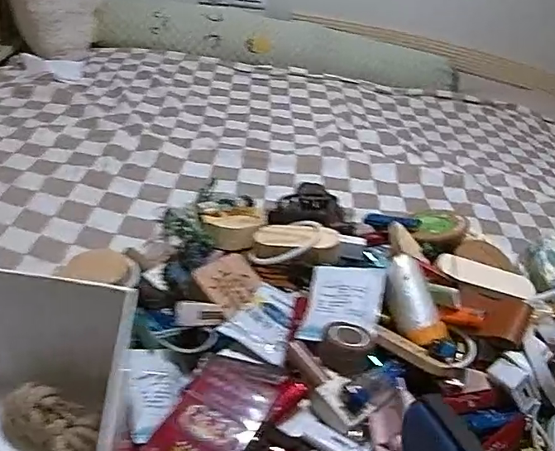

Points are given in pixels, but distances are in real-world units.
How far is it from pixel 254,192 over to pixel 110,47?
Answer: Approximately 65.3cm.
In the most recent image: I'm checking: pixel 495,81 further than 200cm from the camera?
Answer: No.
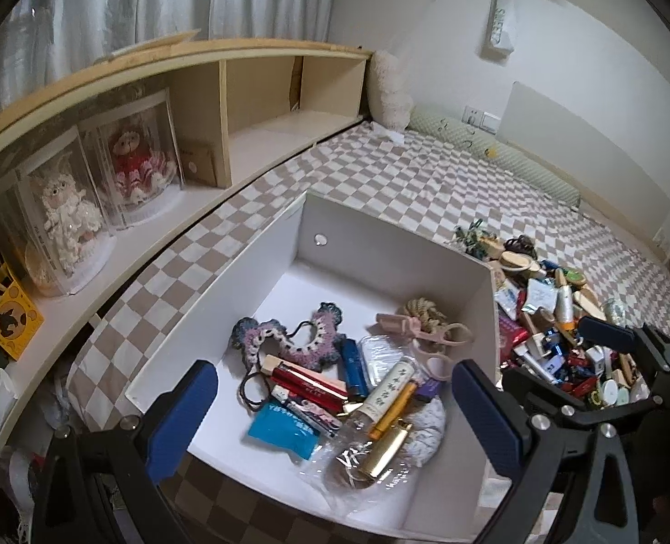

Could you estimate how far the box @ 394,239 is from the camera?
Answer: Approximately 34.8cm.
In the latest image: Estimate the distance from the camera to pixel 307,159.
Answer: Approximately 66.2cm.
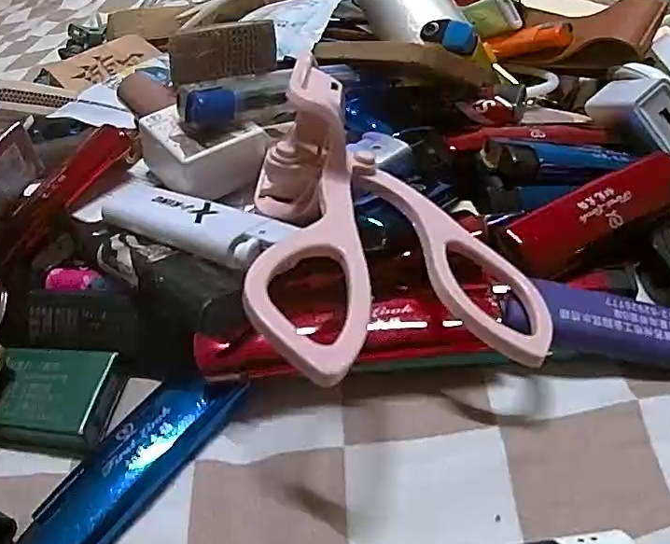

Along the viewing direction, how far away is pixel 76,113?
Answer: Approximately 25.7cm.
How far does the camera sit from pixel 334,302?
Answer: Approximately 15.2cm.
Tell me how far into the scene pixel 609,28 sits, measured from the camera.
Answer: Approximately 23.6cm.
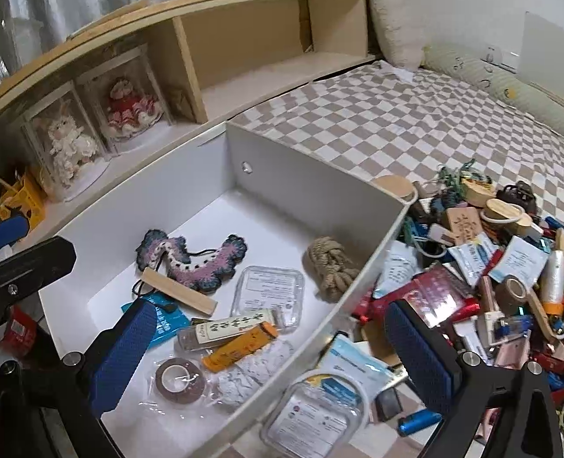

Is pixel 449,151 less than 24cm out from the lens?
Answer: No.
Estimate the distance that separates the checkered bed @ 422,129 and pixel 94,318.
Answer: Approximately 71.9cm.
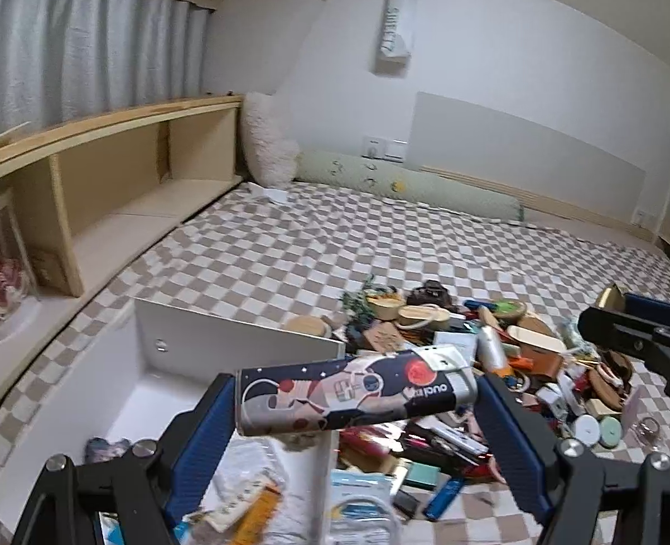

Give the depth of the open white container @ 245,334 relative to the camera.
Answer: Approximately 37.1cm.
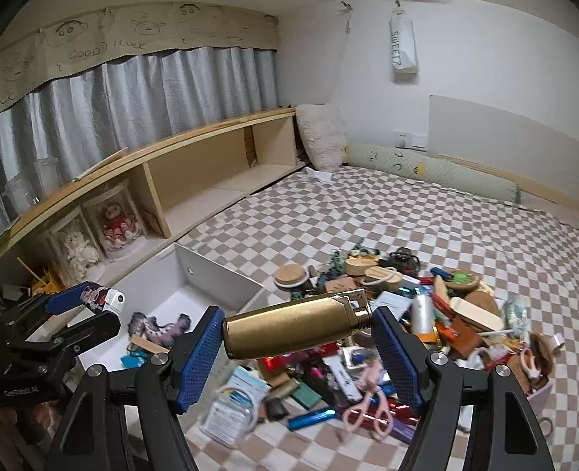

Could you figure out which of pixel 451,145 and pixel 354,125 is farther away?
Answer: Pixel 354,125.
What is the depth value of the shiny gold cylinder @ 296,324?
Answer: Approximately 10.3cm.
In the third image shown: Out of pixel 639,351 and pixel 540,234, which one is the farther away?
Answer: Pixel 540,234.
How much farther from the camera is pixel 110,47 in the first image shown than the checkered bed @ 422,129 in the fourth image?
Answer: 55.0cm.
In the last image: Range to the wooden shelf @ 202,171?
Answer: Approximately 100.7cm.
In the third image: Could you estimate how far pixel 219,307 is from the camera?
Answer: Approximately 14.0cm.
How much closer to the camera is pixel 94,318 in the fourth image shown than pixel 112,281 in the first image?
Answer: 16.6cm.
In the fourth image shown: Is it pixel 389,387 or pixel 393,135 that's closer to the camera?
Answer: Pixel 389,387.
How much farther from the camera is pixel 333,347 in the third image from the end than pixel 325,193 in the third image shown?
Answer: 8.4cm.
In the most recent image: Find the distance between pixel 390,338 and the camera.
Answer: Approximately 8.2cm.
